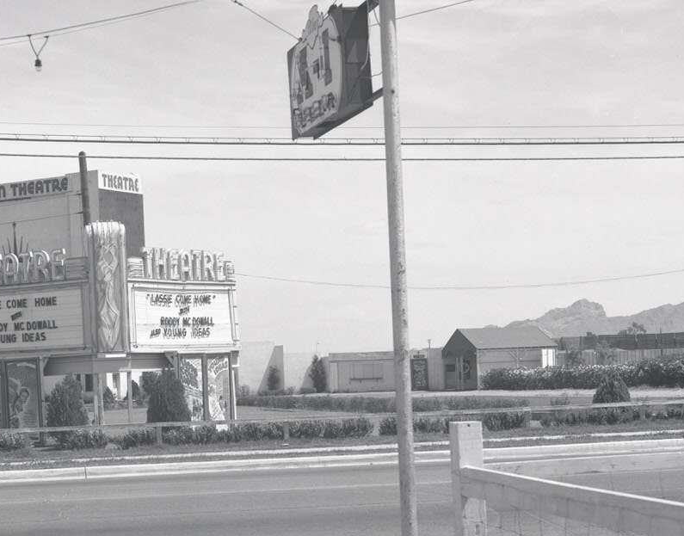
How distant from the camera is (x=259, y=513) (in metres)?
14.2

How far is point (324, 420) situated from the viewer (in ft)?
95.6

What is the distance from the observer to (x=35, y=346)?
29644 millimetres

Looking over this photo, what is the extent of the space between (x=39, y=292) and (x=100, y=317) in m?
1.93

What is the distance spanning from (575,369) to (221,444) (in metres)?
34.4

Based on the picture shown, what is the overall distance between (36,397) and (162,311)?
4.19 metres

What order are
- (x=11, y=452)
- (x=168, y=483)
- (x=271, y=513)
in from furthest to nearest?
(x=11, y=452) → (x=168, y=483) → (x=271, y=513)

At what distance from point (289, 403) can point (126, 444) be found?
2819 centimetres

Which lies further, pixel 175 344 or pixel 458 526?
pixel 175 344

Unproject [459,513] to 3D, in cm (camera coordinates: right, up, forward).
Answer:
(72, -153, 704)

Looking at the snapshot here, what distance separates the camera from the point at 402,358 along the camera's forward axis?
7273 millimetres

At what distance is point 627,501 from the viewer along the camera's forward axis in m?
5.48

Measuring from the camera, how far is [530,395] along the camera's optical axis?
51.9 m

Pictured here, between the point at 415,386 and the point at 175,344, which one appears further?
the point at 415,386

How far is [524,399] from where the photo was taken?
155 feet

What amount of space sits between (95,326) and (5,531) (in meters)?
16.3

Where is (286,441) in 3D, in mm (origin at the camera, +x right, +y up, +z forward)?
(-1331, -4120, 26468)

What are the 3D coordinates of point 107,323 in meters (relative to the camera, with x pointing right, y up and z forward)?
(-6.23, -1.49, 29.29)

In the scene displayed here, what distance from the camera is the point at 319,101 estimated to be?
313 inches

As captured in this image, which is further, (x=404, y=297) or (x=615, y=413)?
(x=615, y=413)

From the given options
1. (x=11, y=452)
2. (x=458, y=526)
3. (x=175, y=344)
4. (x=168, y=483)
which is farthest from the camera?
(x=175, y=344)

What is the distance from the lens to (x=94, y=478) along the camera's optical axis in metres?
20.3

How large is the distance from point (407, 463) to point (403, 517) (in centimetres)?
37
